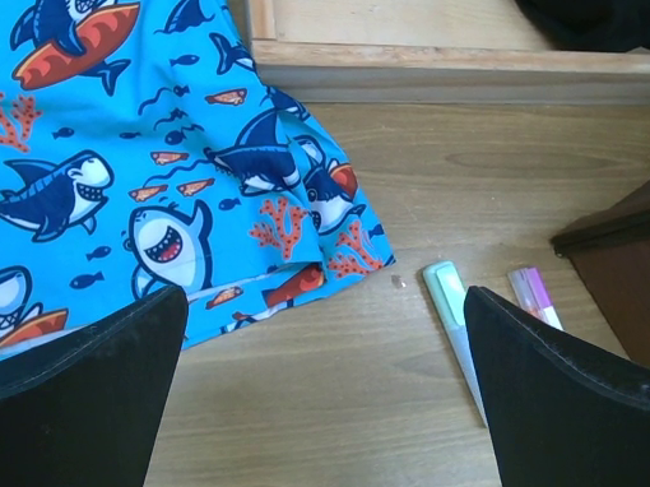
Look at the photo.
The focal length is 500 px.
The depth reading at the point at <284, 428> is 313 mm.
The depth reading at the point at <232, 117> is 301 mm.
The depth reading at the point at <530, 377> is 98 mm.
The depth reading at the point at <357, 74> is 330 mm.
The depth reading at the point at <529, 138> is 392 mm.
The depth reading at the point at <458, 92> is 368 mm.
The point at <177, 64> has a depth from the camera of 294 mm.
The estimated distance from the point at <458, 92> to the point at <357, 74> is 87 mm.
